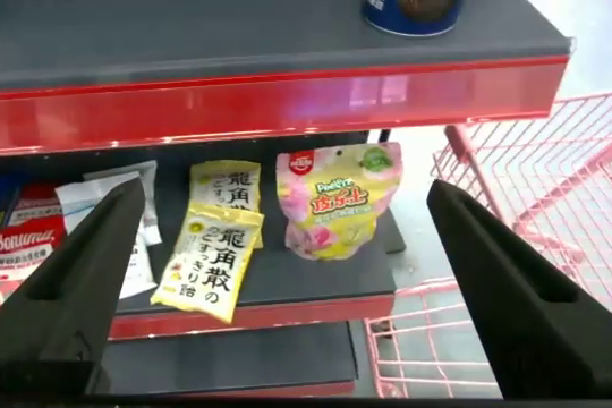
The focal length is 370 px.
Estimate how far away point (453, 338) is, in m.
1.005
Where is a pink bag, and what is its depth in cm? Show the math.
Position in the image: (340, 198)
Edges: (281, 207), (390, 198)
Size in the image = √((390 − 281)² + (207 − 198)²) = 109 px
Real size ≈ 15.5 cm
Distance from the camera = focal length × real size ÷ size in the image = 370 × 15.5 ÷ 109 = 52.6 cm
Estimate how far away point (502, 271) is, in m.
0.087
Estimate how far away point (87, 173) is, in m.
0.704
